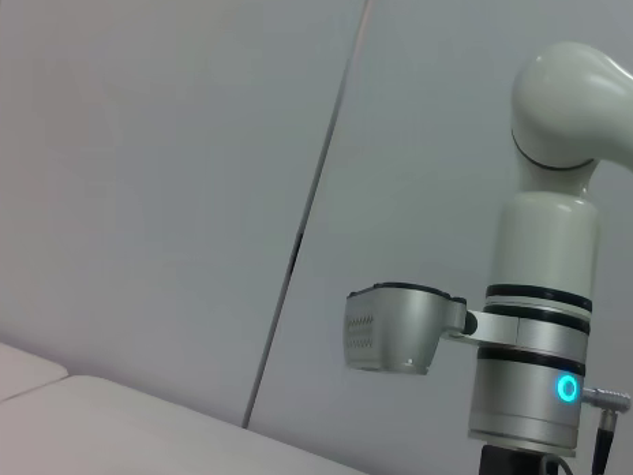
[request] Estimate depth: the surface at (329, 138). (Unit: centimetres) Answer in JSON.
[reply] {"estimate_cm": 82.0}
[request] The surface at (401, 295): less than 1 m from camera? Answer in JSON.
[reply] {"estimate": true}
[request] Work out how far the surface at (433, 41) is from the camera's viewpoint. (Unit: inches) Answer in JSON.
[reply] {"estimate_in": 31.1}
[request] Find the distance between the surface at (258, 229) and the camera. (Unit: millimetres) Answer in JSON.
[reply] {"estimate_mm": 843}
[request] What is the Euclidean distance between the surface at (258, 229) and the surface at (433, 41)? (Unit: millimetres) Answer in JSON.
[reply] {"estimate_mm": 254}
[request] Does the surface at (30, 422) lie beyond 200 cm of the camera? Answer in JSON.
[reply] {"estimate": false}
